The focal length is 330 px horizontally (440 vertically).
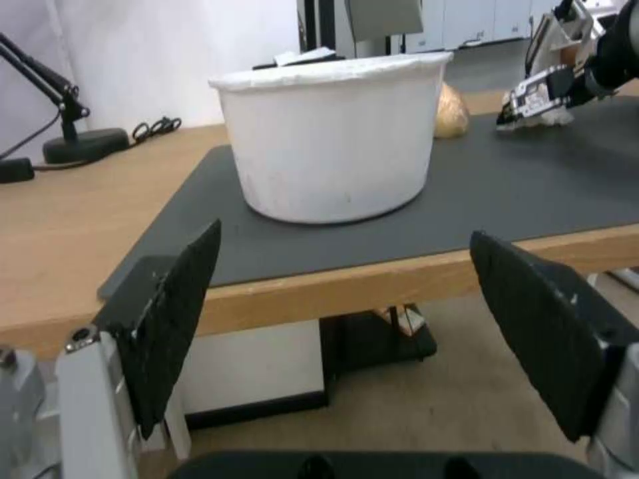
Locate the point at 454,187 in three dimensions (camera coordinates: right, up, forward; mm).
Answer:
(134, 39, 320)

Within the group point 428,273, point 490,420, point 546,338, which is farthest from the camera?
point 490,420

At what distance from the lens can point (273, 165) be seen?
0.254 m

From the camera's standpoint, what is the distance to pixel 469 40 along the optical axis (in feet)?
9.176

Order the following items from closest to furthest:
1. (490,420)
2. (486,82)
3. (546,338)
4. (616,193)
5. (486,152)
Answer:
1. (546,338)
2. (616,193)
3. (486,152)
4. (490,420)
5. (486,82)

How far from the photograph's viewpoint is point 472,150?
0.412 meters

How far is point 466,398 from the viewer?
3.689ft

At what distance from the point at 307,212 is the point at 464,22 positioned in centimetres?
311.8

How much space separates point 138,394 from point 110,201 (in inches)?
15.16

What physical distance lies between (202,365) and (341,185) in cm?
96.8

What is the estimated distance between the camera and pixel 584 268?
0.234m

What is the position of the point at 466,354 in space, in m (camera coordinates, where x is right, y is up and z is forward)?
(0.589, -0.341, 1.282)

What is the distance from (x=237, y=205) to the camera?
1.105ft

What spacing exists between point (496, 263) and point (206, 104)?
2.669 ft

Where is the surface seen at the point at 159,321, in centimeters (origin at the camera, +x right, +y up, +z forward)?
(-4.3, -1.7, 8.8)

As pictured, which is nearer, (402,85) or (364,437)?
(402,85)

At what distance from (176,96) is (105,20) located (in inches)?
7.26

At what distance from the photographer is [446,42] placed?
275.6 centimetres

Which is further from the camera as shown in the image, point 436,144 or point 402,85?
point 436,144

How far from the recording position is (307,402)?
1148 millimetres

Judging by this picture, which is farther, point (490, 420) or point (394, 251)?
point (490, 420)

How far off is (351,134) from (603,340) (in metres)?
0.185

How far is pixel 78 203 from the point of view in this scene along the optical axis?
0.401 metres
